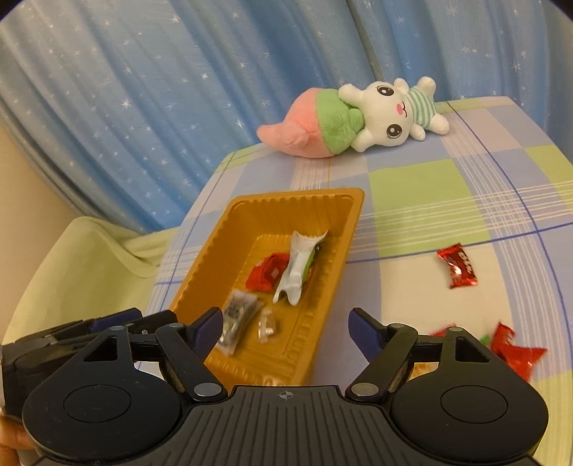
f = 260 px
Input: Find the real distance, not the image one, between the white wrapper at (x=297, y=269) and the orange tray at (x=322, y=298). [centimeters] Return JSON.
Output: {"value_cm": 9.0}
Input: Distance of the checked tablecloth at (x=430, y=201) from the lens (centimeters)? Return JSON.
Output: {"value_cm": 33.0}
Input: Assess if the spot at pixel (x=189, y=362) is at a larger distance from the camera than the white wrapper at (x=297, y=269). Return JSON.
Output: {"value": false}
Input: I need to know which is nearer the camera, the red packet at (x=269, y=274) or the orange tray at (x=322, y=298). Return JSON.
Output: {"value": "orange tray"}
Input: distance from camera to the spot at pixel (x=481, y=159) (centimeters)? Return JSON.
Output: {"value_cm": 32.5}
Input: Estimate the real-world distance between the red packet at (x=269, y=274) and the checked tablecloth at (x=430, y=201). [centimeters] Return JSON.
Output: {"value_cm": 24.4}
